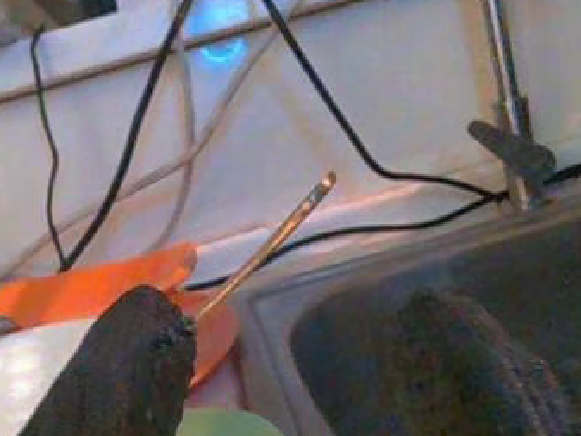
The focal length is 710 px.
Of the point at (47,73) and the point at (149,361), the more distant from the viewpoint is the point at (47,73).
The camera sees the point at (2,259) at a depth of 563 mm.
The camera's distance to the point at (49,348) comes out to 256 mm.
The photo places the point at (373,80) at a depth of 593 mm.
Measured in 3D, the distance from the point at (373,80) to the point at (93,393) is 545 mm.
Measured in 3D, the distance from the point at (49,348) to the point at (2,259) is 341 mm.
